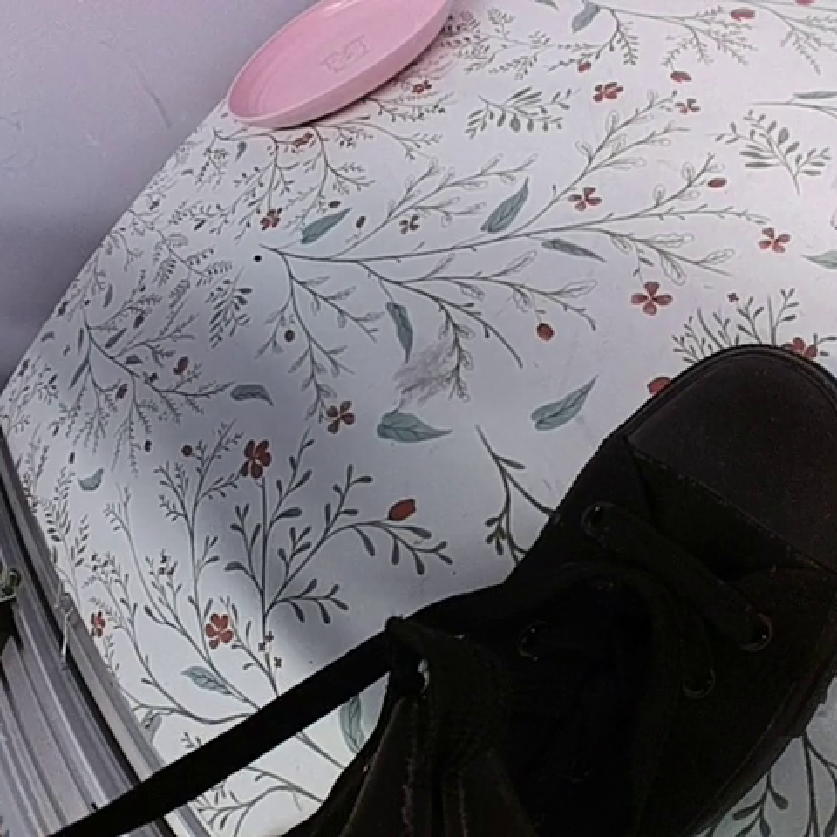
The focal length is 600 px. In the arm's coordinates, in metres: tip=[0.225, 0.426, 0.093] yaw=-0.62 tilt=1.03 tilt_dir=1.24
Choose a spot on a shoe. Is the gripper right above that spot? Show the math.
Shoe: pixel (614, 689)
Going straight down, the gripper lands at: (493, 718)
Error right in the image ≈ 0.024 m
Error up in the image ≈ 0.004 m
Image right, in the arm's axes = (cos(yaw), sin(yaw)) = (cos(-0.62), sin(-0.62)) = (0.814, -0.581)
Image up, in the arm's axes = (-sin(yaw), cos(yaw)) = (0.581, 0.814)
Move = error right · image right + error up · image up = 0.024 · (0.814, -0.581) + 0.004 · (0.581, 0.814) = (0.022, -0.011) m
Goal = tip + move = (0.225, 0.426) + (0.022, -0.011) = (0.247, 0.415) m
Length of the move = √(0.022² + (-0.011)²) = 0.025 m
Lined up (within 0.02 m)? 0.025 ≥ 0.02, so no
